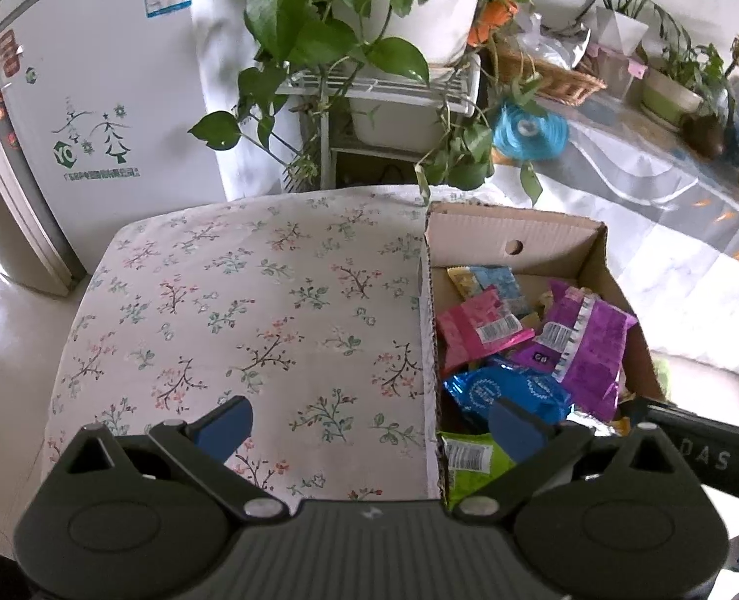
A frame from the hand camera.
Query: The white rack seen at (385, 87) and the green bag seen at (474, 460): which of them is farther from the lens? Reply in plain English.
Result: Between the white rack seen at (385, 87) and the green bag seen at (474, 460), the more distant from the lens is the white rack.
Query: Which object has the greater depth, the spot at pixel (209, 311) or the pink packet seen at (474, 328)? Reply in plain English.
Result: Of the spot at pixel (209, 311) and the pink packet seen at (474, 328), the more distant from the viewpoint is the spot at pixel (209, 311).
Query: The purple bag seen at (591, 347) is it farther from camera than the flowered table seen at (258, 298)? Yes or no?
Result: no
